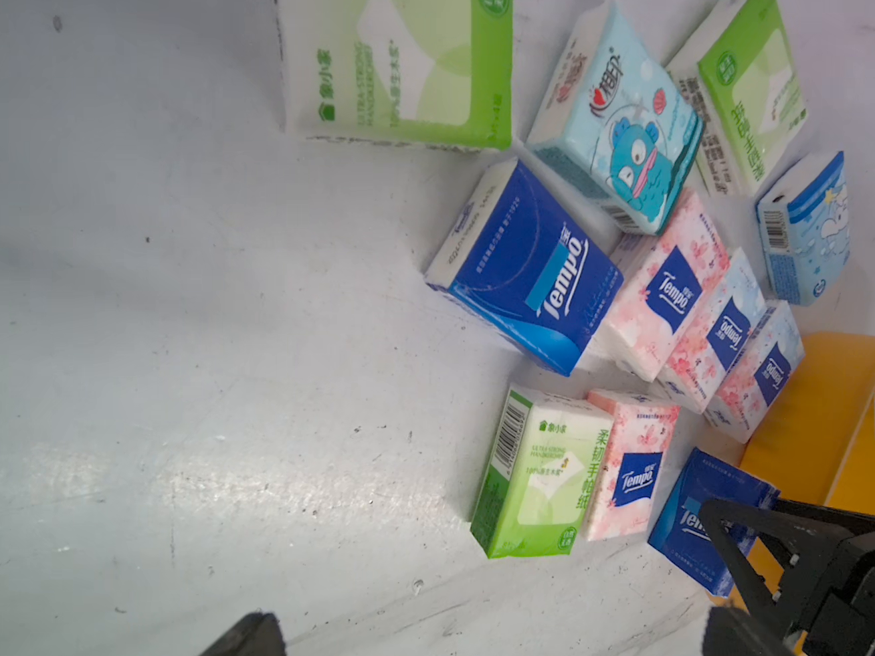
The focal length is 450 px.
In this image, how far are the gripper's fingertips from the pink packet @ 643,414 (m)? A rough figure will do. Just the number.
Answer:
0.16
